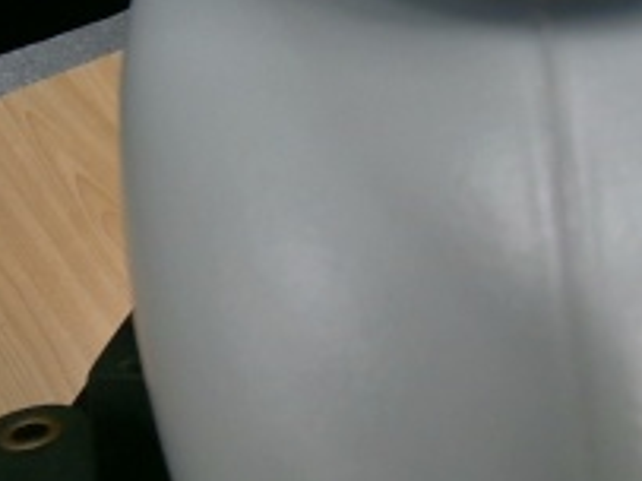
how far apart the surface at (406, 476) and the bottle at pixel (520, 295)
1.8 cm

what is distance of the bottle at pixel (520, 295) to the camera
5.8 cm

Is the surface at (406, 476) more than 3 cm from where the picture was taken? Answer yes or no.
yes

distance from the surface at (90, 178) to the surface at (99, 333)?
11.9 cm

